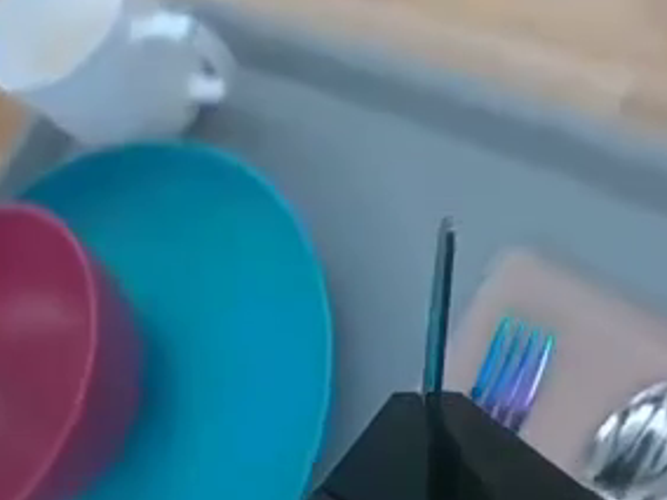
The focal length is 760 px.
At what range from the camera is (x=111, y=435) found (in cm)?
31.8

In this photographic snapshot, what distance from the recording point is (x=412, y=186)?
37.1 centimetres

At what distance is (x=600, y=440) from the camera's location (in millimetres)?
283

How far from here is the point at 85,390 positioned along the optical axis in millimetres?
289

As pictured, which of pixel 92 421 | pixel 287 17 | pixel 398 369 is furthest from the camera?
pixel 287 17

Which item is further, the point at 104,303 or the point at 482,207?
the point at 482,207

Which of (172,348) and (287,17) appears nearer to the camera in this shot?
(172,348)

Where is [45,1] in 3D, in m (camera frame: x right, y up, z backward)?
(-0.143, 0.124, -0.390)

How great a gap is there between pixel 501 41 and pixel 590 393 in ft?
0.607

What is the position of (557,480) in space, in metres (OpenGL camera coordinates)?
(0.023, -0.023, -0.075)

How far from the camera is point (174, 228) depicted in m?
0.403

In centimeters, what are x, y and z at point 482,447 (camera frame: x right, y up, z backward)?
(1.7, -2.2, -8.4)

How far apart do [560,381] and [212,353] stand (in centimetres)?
16.2

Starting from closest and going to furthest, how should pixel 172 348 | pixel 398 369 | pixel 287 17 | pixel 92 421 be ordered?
pixel 92 421 → pixel 398 369 → pixel 172 348 → pixel 287 17

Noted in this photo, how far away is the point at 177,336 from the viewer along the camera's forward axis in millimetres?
378

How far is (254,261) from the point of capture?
1.220 ft

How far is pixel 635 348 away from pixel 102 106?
0.895 ft

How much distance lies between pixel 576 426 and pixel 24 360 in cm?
26.4

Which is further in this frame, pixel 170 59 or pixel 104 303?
pixel 170 59

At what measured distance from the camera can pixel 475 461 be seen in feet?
0.262

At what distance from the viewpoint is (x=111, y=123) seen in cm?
40.0

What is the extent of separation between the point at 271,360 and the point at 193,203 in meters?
0.101

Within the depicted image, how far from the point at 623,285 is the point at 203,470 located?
0.661 ft
